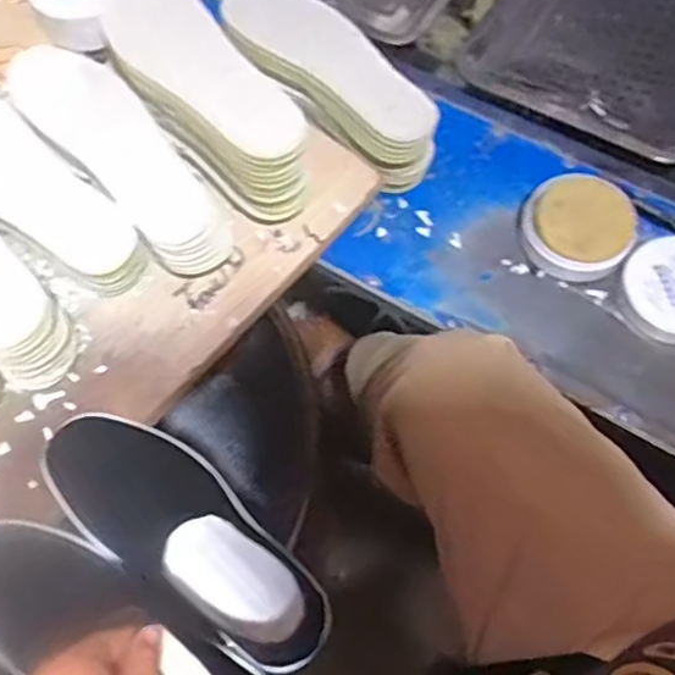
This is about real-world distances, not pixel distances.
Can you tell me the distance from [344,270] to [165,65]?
25.5 centimetres

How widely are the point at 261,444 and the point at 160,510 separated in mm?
527

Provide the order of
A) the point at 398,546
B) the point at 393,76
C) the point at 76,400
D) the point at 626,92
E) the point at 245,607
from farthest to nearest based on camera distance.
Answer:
1. the point at 398,546
2. the point at 626,92
3. the point at 393,76
4. the point at 76,400
5. the point at 245,607

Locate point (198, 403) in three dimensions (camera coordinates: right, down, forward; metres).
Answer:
(-0.204, 0.097, 1.057)

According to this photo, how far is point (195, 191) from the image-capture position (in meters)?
0.639

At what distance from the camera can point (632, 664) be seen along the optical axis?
320 millimetres

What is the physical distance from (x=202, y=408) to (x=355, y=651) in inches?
17.52

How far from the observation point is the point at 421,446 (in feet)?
1.921

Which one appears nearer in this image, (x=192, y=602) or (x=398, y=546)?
(x=192, y=602)

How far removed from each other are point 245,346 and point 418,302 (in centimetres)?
41.8

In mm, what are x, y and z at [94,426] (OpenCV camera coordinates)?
(-195, 71, 575)

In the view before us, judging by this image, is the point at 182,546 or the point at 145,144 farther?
the point at 145,144

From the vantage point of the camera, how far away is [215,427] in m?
1.060

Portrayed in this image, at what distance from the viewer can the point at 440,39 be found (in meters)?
1.614

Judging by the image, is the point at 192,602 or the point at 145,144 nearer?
the point at 192,602

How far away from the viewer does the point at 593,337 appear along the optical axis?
696 millimetres

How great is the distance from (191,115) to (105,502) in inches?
13.27

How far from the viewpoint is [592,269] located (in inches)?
27.46

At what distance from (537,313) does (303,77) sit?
31.9 centimetres

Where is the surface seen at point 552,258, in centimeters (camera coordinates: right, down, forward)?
(20.7, -7.6, 70.8)

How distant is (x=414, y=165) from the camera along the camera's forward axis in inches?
27.94

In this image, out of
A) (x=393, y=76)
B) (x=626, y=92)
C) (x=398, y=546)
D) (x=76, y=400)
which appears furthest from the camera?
(x=398, y=546)

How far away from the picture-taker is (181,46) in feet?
2.216
